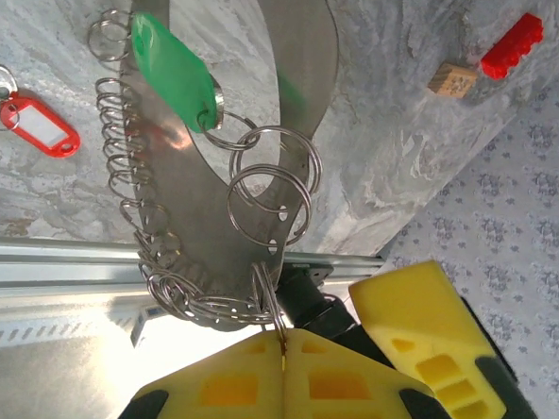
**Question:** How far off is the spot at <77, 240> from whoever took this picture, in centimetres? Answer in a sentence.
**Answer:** The distance between the lens and the spot at <77, 240> is 28.6 cm.

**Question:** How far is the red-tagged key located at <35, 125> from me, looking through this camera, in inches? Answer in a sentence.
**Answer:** In this image, the depth of the red-tagged key located at <35, 125> is roughly 8.1 in.

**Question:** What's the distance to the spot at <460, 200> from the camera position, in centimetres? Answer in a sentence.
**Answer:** The z-distance from the camera to the spot at <460, 200> is 71.6 cm.

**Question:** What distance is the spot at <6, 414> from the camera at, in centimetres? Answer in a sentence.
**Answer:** In this image, the depth of the spot at <6, 414> is roughly 40.8 cm.

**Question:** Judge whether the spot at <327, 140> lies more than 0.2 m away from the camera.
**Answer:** Yes

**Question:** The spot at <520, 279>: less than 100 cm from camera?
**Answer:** Yes

